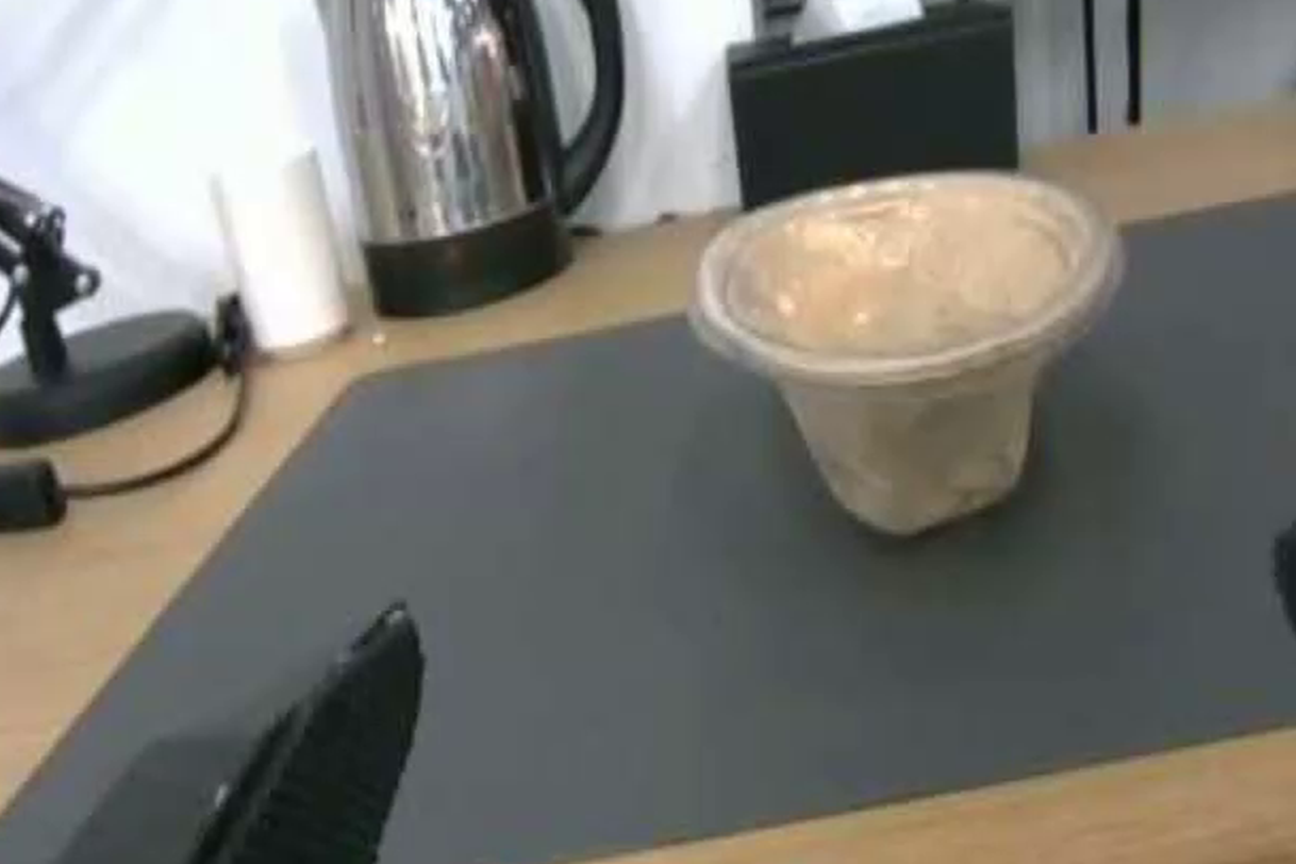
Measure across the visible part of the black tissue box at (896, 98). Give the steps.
True size ≈ 19.7 cm
Opposite edges: (735, 123), (1015, 80)
Apparent size = √((1015 - 735)² + (123 - 80)²) = 283 px
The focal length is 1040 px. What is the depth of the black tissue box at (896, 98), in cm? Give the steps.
Depth = focal length × true size / apparent size = 1040 × 19.7 / 283 = 72.4 cm
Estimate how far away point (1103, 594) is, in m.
0.312
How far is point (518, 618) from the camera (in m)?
0.364
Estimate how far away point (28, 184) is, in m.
0.836
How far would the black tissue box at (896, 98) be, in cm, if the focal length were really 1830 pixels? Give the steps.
Depth = focal length × true size / apparent size = 1830 × 19.7 / 283 = 127.4 cm
